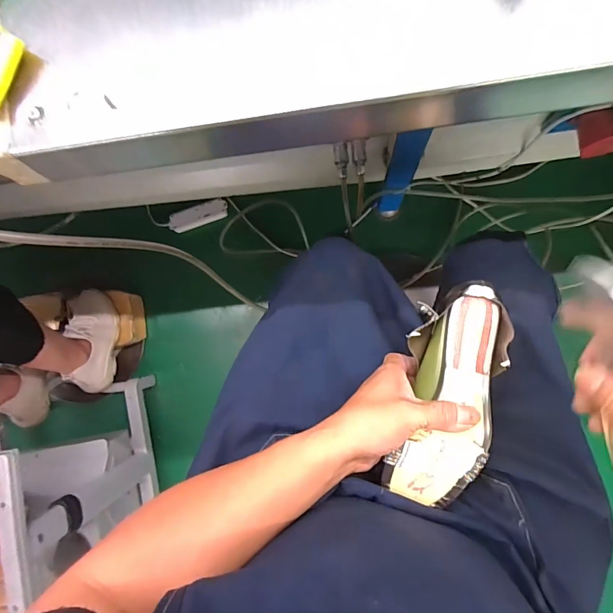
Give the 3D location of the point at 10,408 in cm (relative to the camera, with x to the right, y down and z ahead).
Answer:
(-64.3, 22.1, 85.2)

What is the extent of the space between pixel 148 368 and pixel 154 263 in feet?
0.89

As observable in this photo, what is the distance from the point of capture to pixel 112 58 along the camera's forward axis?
11.68 inches

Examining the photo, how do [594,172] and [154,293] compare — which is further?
[154,293]

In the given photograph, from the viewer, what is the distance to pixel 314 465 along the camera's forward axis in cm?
32.7

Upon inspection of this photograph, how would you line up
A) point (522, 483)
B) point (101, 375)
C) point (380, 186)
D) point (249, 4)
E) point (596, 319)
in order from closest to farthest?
point (596, 319), point (249, 4), point (522, 483), point (380, 186), point (101, 375)

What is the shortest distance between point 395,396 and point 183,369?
784 millimetres

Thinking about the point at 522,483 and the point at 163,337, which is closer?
the point at 522,483

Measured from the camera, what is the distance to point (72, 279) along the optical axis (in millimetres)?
1028

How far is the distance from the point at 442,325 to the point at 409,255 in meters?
0.65

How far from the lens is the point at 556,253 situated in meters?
0.81

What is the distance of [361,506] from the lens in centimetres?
35.1

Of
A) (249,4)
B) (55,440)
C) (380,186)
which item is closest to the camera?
(249,4)

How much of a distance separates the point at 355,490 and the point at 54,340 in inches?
25.93

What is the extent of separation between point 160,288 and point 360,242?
531mm

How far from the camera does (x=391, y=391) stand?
1.162 ft

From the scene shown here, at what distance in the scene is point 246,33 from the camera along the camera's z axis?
11.45 inches

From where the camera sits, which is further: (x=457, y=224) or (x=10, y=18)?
(x=457, y=224)

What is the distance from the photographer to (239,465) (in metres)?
0.34

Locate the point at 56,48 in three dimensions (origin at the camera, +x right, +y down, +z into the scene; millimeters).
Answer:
(-189, -195, 297)

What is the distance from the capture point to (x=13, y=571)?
1.834 feet

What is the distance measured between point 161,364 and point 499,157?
89.9cm

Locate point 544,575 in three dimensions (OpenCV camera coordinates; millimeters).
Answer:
(219, 247, 360)
